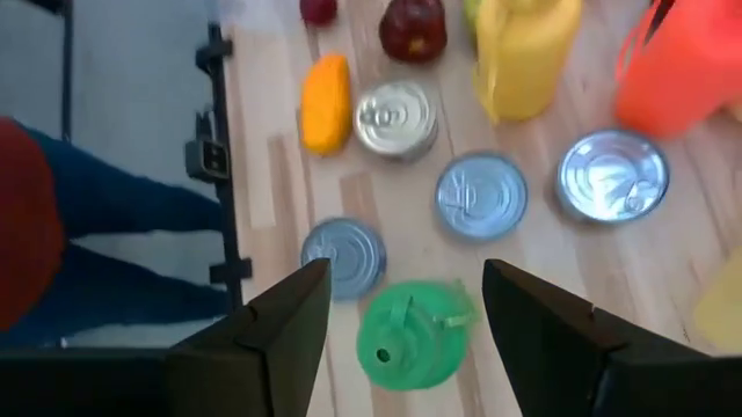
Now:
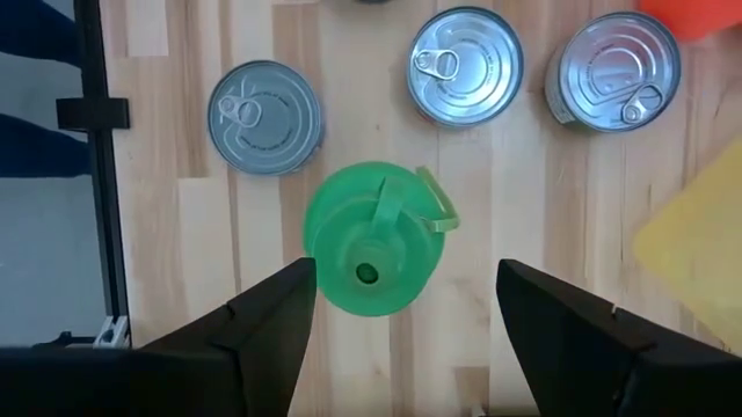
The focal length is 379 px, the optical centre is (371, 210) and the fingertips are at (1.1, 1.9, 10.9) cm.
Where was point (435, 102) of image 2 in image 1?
[464, 225]
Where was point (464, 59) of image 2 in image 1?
[479, 190]
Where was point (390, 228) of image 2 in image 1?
[400, 326]
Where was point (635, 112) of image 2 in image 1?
[638, 202]
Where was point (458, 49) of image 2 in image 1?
[473, 184]
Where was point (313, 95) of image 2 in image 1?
[371, 235]
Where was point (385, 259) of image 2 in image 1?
[394, 345]
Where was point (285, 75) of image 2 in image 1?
[351, 225]
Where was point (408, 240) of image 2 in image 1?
[418, 334]
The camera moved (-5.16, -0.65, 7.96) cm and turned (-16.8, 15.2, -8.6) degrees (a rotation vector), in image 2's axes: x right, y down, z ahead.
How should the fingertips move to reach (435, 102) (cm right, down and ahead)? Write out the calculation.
In image 1: (464, 225)
Lens distortion: small
Corrected for the turn = (464, 225) rotated by (16.8, -15.2, 8.6) degrees = (368, 119)
Disparity in x = 368 - 435 = -67 px
Pixels from centre = 368 - 371 = -3 px
Depth = (focal length × move right - pixels from centre × move ahead) / disparity = (379 × (-5.16) - (-3) × 7.96) / (-67) = (-1955.64 - (-23.88)) / (-67) = -1931.76 / (-67) = 28.8 cm
Right of the camera = (x - centre x) × depth / focal length = (435 - 371) × 28.8 / 379 = 4.9 cm
Down from the camera = (y - centre y) × depth / focal length = (102 - 210) × 28.8 / 379 = -8.2 cm
From the fingertips = (right, down, depth) - fingertips = (4.9, -8.2, 28.8) - (1.1, 1.9, 10.9) = (3.8, -10.1, 17.9) cm
Between the fingers? no
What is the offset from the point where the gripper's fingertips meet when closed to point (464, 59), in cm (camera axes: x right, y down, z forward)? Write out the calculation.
In image 1: (479, 190)
Lens distortion: small
Corrected for the turn = (479, 190) rotated by (16.8, -15.2, 8.6) degrees = (389, 86)
Disparity in x = 389 - 464 = -75 px
Pixels from centre = 389 - 371 = 18 px
Depth = (focal length × move right - pixels from centre × move ahead) / disparity = (379 × (-5.16) - 18 × 7.96) / (-75) = (-1955.64 - 143.28) / (-75) = -2098.92 / (-75) = 28.0 cm
Right of the camera = (x - centre x) × depth / focal length = (464 - 371) × 28.0 / 379 = 6.9 cm
Down from the camera = (y - centre y) × depth / focal length = (59 - 210) × 28.0 / 379 = -11.2 cm
From the fingertips = (right, down, depth) - fingertips = (6.9, -11.2, 28.0) - (1.1, 1.9, 10.9) = (5.8, -13.1, 17.1) cm
Between the fingers? no
